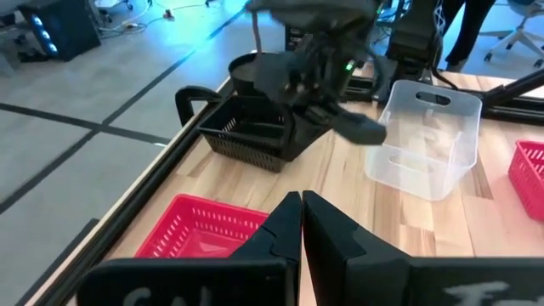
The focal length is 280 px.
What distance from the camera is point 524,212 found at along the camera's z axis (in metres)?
0.38

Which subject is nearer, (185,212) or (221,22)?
(185,212)

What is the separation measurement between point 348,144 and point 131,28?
3689mm

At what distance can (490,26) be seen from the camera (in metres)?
2.85

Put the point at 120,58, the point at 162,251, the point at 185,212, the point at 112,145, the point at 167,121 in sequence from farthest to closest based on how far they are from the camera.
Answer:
the point at 120,58
the point at 167,121
the point at 112,145
the point at 185,212
the point at 162,251

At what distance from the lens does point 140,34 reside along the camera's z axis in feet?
10.31

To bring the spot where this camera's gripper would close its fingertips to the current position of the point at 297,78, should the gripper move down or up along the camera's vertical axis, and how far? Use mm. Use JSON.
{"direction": "up", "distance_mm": 93}

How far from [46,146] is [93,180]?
562 millimetres

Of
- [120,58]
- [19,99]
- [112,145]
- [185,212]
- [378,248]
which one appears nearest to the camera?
[378,248]

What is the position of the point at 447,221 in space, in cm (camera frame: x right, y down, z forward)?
(23.8, 9.0, 37.7)

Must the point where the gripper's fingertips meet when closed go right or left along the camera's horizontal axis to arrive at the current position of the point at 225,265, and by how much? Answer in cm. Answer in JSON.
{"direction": "left", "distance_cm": 1.6}

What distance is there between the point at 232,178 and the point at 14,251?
145.5 centimetres

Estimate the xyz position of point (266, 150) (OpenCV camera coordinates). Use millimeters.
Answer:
(-13, -8, 417)

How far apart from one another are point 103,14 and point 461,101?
410.4 centimetres

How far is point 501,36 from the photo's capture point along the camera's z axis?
2681mm

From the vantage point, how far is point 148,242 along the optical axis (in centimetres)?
29.7

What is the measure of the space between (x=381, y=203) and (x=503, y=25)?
3.56 metres

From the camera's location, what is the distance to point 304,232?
9.0 centimetres

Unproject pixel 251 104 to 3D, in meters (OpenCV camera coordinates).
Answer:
(-0.043, -0.095, 0.507)

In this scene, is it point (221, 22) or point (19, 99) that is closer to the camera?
point (19, 99)

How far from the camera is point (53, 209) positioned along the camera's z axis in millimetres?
1421

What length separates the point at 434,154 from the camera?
1.541 ft

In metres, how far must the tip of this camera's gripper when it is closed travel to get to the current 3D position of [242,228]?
0.24

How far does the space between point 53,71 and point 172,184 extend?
299.4cm

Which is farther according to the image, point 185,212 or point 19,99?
point 19,99

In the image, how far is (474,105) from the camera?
45.6 centimetres

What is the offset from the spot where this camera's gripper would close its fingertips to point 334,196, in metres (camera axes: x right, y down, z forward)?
(0.079, 0.042, 0.302)
